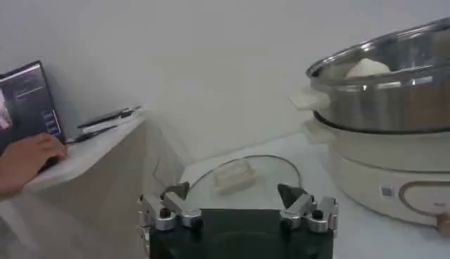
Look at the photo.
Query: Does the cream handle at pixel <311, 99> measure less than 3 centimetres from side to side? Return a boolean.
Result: false
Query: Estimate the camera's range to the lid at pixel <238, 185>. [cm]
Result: approximately 53.1 centimetres
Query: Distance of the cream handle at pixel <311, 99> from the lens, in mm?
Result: approximately 334 millimetres
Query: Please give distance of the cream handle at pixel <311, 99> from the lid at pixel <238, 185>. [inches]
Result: approximately 10.9 inches
